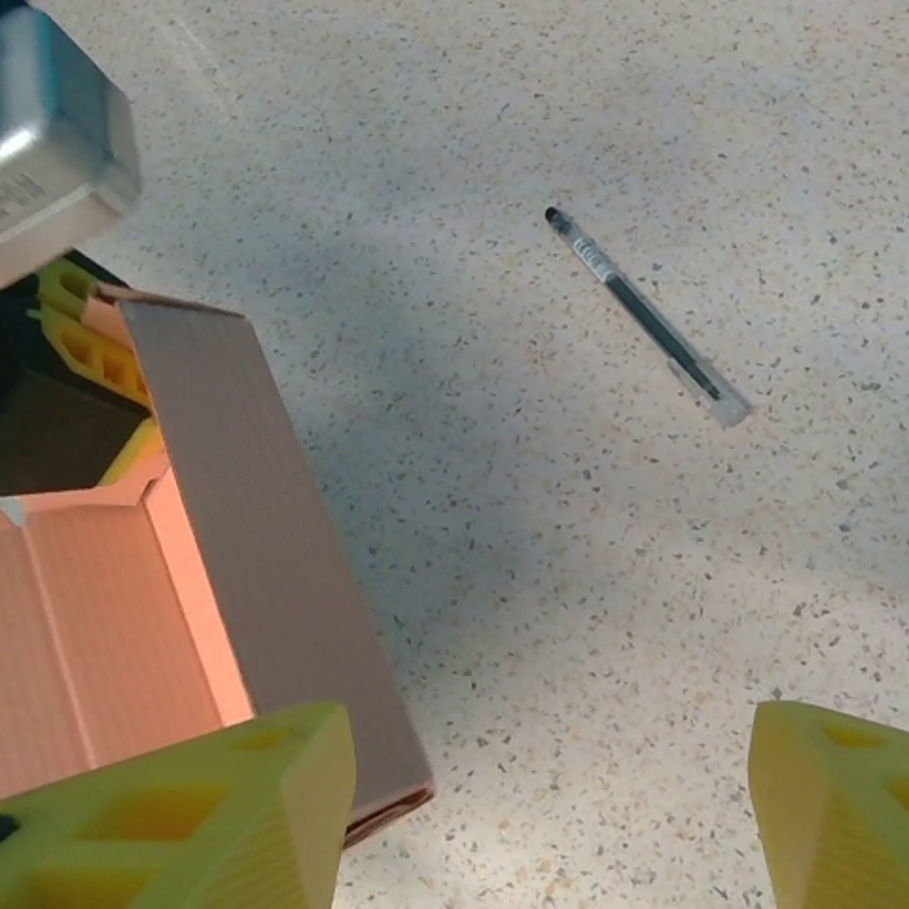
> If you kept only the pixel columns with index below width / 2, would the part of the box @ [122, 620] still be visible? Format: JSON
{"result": "yes"}
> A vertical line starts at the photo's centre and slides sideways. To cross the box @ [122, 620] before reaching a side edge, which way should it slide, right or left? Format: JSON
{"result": "left"}
